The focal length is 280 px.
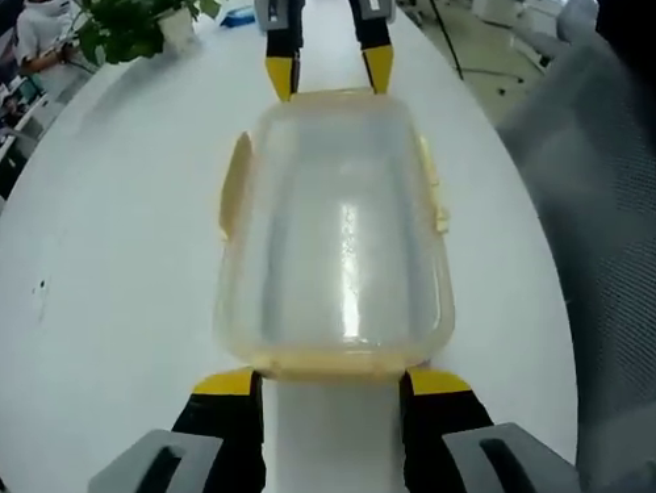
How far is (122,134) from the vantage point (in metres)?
0.340

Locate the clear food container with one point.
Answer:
(334, 238)

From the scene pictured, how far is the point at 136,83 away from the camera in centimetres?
45.2

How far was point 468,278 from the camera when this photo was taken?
0.606ft

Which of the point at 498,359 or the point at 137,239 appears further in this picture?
the point at 137,239

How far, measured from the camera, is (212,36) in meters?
0.505

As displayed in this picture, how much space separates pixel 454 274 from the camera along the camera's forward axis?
0.188m

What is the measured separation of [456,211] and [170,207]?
26.7cm

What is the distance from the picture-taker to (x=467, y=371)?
0.513 feet

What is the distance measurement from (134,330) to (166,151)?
0.713 ft

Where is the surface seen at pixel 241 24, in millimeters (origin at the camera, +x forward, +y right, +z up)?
(508, -219, 554)

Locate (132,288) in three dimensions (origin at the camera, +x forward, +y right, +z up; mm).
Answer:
(210, -181, -40)

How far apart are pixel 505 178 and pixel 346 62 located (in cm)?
27.1

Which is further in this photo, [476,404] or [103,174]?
[103,174]

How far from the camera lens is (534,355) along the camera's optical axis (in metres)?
0.151

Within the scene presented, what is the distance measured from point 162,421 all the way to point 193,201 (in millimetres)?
200

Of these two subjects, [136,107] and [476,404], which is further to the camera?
[136,107]

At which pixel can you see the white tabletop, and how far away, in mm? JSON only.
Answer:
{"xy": [111, 251], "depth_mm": 232}

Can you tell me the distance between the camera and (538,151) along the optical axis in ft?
0.721
